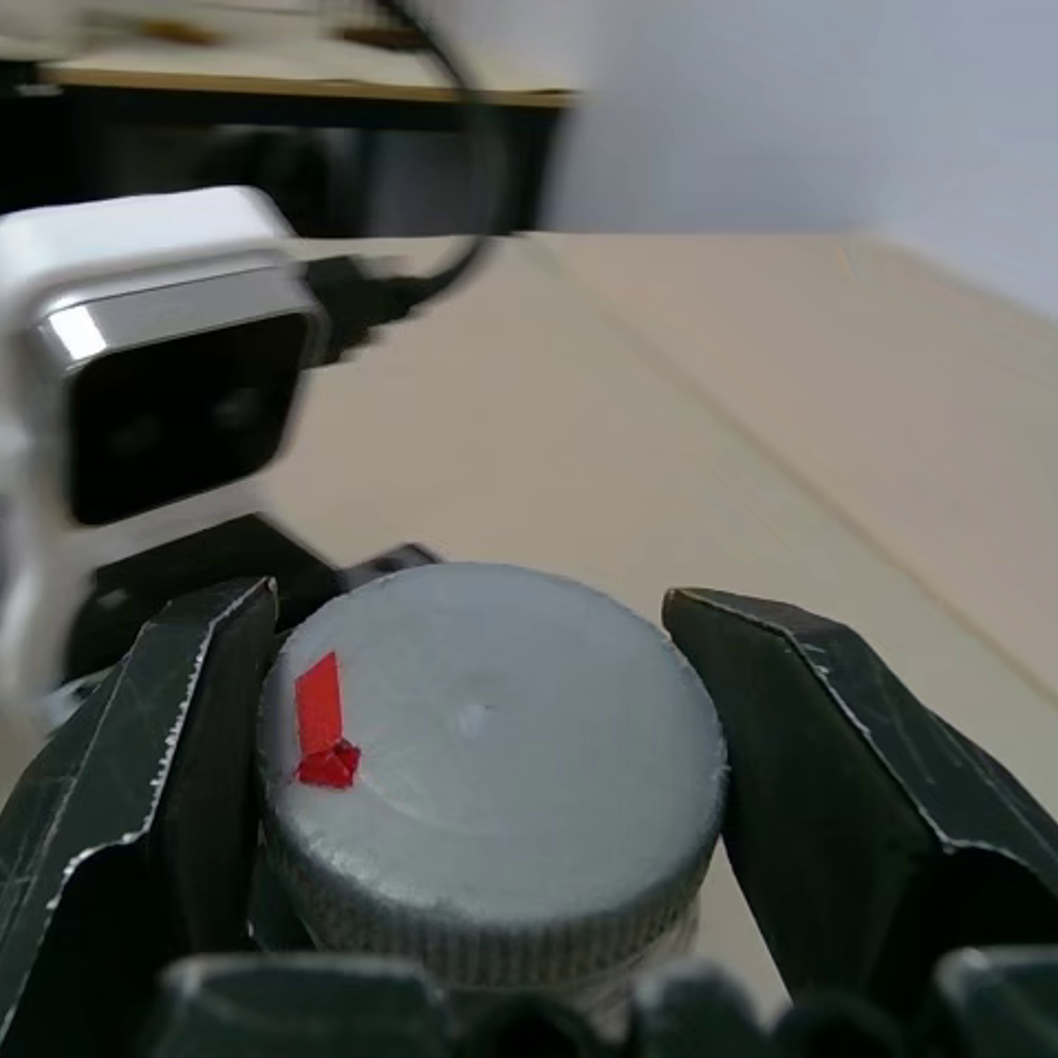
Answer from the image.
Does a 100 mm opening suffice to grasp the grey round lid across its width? yes
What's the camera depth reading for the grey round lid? 74 mm, roughly.
